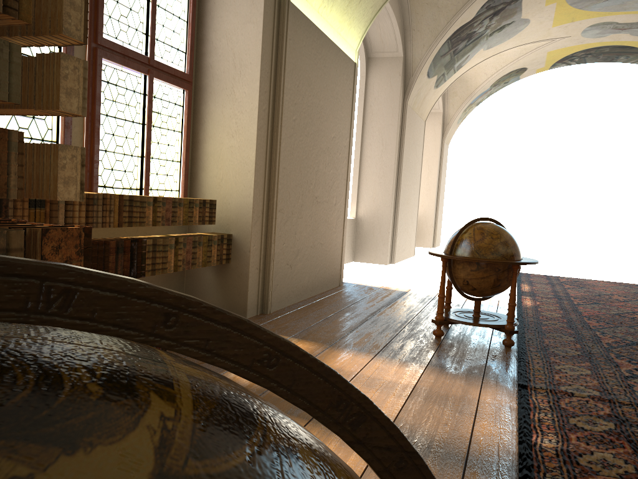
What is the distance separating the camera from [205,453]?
31 cm

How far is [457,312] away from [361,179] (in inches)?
312

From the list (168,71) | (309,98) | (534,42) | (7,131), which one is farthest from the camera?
(534,42)

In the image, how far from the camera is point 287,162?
7.34 metres

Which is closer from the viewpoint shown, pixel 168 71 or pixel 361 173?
pixel 168 71

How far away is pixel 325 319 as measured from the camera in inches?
279

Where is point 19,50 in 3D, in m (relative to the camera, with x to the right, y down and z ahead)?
(-1.31, -0.87, 2.42)

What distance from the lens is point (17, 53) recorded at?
2.41 meters

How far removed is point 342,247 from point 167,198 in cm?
496

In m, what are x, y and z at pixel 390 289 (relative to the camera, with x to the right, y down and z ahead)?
(1.30, 0.70, 10.10)

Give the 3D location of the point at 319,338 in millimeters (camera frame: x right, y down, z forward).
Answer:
(10, 969, 6060)

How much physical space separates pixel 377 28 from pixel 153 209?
9.74 m

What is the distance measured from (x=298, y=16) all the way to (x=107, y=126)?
3.11 meters

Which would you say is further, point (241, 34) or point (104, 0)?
point (241, 34)

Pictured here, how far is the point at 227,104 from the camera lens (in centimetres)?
674

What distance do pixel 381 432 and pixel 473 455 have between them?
3.25m

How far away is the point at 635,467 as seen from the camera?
3.33m

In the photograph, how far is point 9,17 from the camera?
7.70 ft

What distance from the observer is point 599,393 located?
4716mm

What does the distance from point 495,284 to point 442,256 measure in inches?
26.8

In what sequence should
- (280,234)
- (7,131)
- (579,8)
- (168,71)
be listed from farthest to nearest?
1. (579,8)
2. (280,234)
3. (168,71)
4. (7,131)

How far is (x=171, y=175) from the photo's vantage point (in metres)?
6.58

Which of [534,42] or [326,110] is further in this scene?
[534,42]
